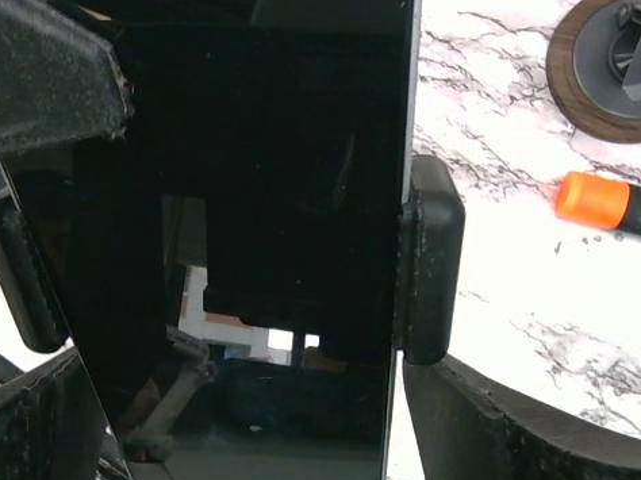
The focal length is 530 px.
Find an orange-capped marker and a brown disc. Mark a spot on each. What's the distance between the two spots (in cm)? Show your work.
Orange-capped marker: at (599, 202), depth ~ 29.6 cm
Brown disc: at (587, 116), depth ~ 30.6 cm
Gap in the image plane ~ 5.1 cm
Depth gap = 30.6 - 29.6 = 1.0 cm
Straight-line distance = sqrt(gap in the image plane**2 + depth gap**2) = sqrt(5.1**2 + 1.0**2) = 5.2 cm
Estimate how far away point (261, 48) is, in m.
0.077
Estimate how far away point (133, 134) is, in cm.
8.6
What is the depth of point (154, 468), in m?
0.140
